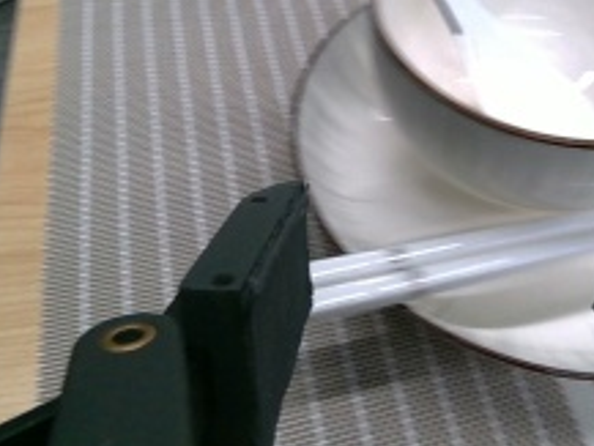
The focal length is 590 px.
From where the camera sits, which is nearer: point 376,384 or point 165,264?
point 376,384

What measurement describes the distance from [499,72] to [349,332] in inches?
3.86

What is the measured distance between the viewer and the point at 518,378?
17.9cm

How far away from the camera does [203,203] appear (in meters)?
0.223

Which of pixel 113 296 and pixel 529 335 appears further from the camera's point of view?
pixel 113 296

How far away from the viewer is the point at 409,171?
8.64 inches

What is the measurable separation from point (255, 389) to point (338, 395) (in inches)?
4.37

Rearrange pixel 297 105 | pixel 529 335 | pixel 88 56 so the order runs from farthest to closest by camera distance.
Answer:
pixel 88 56 → pixel 297 105 → pixel 529 335

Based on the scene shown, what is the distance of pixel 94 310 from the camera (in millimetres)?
202

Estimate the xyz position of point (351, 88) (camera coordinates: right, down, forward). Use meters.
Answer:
(0.021, -0.052, 0.226)

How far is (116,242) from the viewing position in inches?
8.52

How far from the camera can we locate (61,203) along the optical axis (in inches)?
8.92

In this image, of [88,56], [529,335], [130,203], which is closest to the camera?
[529,335]

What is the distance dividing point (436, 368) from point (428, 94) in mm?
87

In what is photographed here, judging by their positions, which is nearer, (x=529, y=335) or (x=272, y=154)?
(x=529, y=335)

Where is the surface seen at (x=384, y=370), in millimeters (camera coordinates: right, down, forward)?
(28, 46, 184)

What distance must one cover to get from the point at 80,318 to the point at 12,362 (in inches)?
0.84

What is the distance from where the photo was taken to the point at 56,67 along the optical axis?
10.48 inches

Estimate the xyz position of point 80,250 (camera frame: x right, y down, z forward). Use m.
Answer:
(-0.071, 0.009, 0.215)

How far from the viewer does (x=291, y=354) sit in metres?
0.090

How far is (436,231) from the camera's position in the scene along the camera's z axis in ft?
0.668
